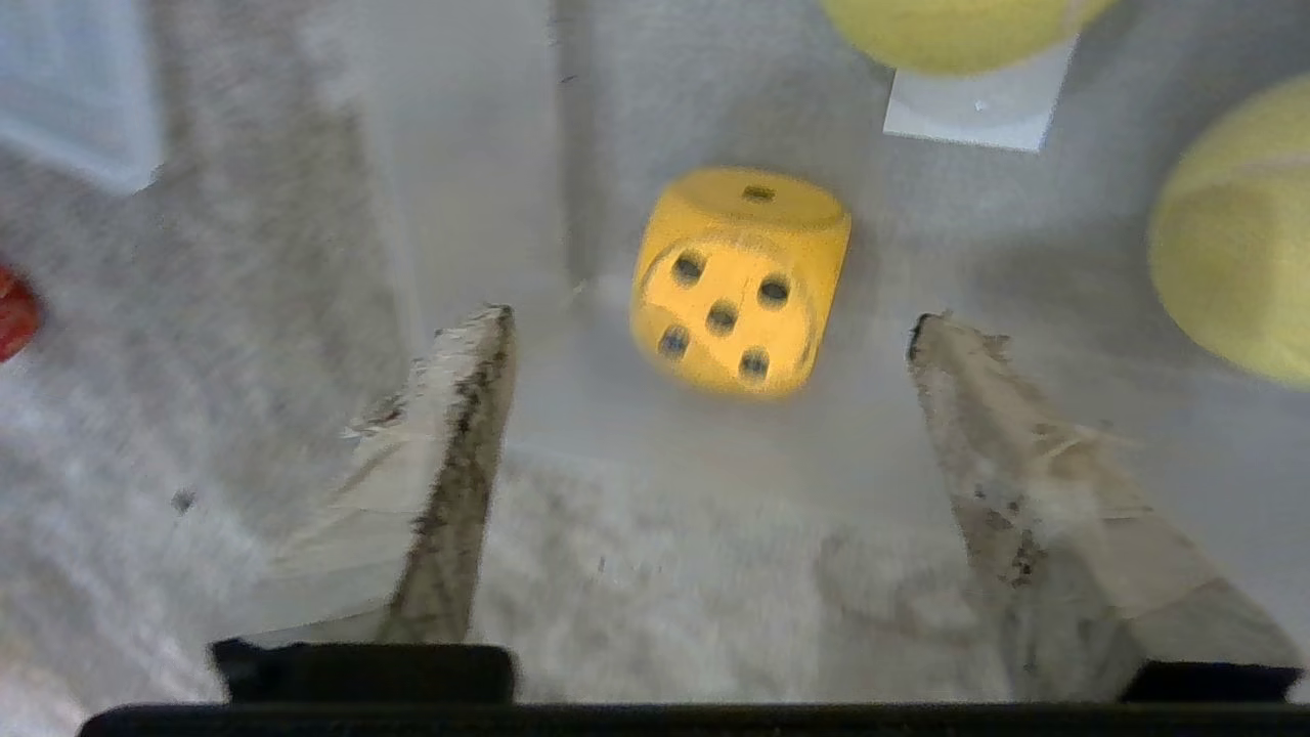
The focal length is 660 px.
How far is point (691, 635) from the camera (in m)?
0.311
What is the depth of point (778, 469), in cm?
25.2
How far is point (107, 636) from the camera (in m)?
0.543
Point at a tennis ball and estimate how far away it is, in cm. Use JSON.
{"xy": [1230, 223], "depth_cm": 14.1}
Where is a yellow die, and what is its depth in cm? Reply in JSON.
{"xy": [748, 231], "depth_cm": 16.3}
